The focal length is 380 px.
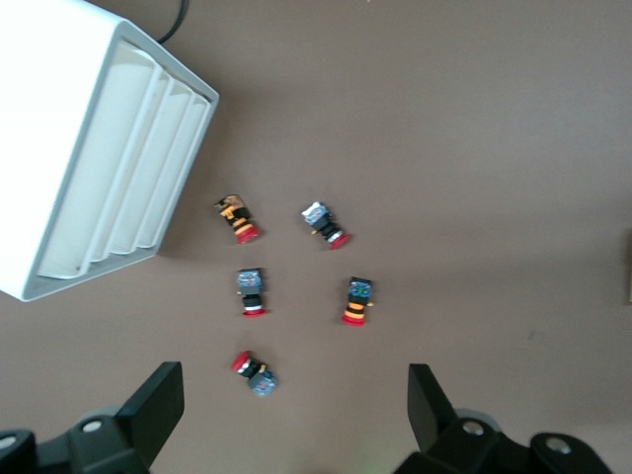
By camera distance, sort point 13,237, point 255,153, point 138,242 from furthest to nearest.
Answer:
point 255,153 > point 138,242 > point 13,237

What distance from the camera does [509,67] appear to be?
59.1 centimetres

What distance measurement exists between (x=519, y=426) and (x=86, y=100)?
0.797 metres

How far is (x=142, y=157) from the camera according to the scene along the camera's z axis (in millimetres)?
476

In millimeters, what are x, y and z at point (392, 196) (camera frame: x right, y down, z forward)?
(120, -74, 625)

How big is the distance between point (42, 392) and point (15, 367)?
6.7 cm

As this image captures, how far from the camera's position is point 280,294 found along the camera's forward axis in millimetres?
656

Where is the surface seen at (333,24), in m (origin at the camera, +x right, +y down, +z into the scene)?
(0.022, -0.338, 0.593)

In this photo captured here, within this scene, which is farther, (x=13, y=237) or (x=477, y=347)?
(x=477, y=347)

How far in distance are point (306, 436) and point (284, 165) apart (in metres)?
0.484

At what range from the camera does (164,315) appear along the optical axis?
26.38 inches

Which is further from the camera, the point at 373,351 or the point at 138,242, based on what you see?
the point at 373,351

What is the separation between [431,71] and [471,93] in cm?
7.2

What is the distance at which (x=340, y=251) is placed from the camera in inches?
25.22

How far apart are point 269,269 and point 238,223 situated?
0.313 feet

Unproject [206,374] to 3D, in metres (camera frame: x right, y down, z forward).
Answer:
(-0.201, 0.239, 0.682)

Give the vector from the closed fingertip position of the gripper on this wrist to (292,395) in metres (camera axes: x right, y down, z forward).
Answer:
(-0.037, 0.213, 0.516)

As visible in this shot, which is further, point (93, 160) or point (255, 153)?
point (255, 153)

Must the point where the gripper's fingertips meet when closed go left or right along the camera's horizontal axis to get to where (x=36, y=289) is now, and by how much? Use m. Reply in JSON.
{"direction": "left", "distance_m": 0.277}

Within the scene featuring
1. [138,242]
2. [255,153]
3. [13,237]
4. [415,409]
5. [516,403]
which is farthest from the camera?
[516,403]

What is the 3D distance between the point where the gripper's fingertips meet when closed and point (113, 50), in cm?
34.2

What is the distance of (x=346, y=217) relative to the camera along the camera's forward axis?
24.92 inches

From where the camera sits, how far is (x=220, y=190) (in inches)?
25.03

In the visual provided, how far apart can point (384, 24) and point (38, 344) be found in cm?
81.0

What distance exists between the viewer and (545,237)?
2.048ft

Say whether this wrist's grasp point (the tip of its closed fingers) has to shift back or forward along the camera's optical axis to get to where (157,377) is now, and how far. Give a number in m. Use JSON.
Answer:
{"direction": "back", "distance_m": 0.029}

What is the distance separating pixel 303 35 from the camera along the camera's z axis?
0.597m
